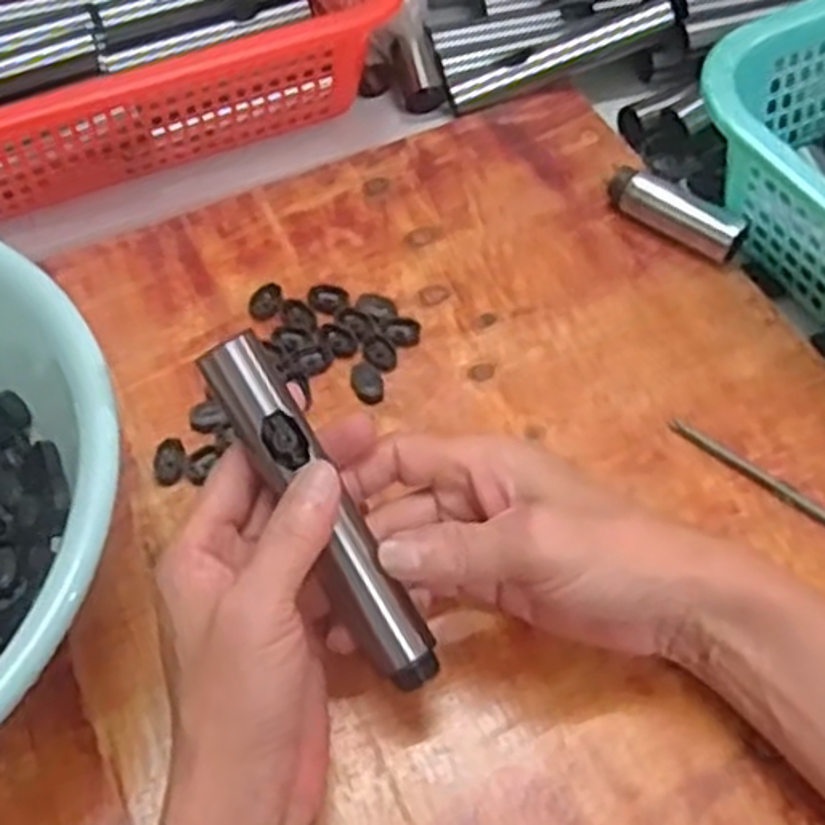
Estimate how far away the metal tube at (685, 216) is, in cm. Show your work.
Opposite edges: (609, 181), (740, 246)
Real span ≈ 8.0 cm
Span in the image = √((740 − 609)² + (246 − 181)²) = 146 px
Focal length ≈ 1040 px
Distance from the camera = focal length × real span ÷ span in the image = 1040 × 8.0 ÷ 146 = 57.0 cm
